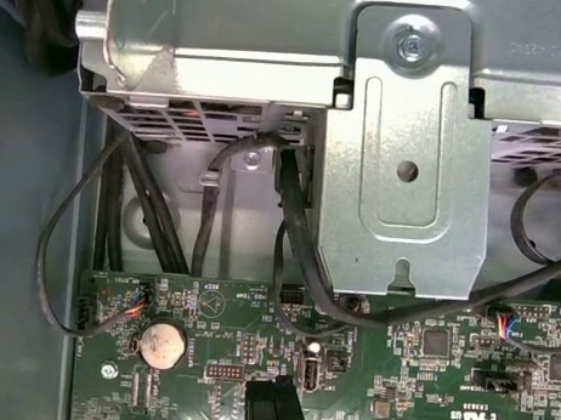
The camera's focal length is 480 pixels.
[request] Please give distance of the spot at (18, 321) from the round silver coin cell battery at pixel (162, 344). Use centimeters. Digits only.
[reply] 6.5
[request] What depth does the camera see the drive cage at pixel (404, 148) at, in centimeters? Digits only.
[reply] 14.1
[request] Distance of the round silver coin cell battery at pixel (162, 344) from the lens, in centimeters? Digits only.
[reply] 20.9
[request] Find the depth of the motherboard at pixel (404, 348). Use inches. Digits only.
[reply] 8.8
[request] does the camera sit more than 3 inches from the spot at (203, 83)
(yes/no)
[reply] yes
